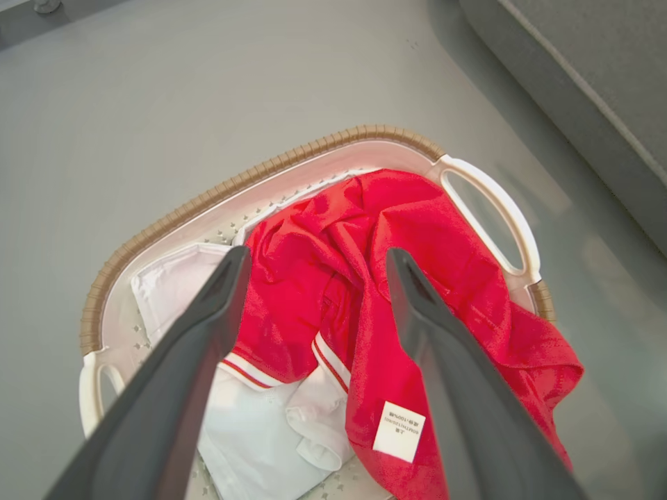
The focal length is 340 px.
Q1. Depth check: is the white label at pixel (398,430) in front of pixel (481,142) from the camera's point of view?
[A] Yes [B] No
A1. A

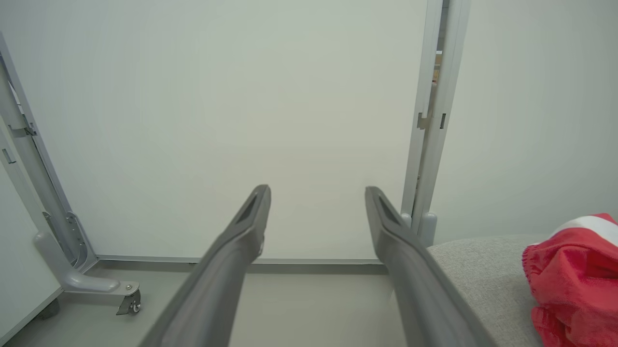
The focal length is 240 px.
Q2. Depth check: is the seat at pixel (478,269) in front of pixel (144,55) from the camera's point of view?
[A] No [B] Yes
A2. B

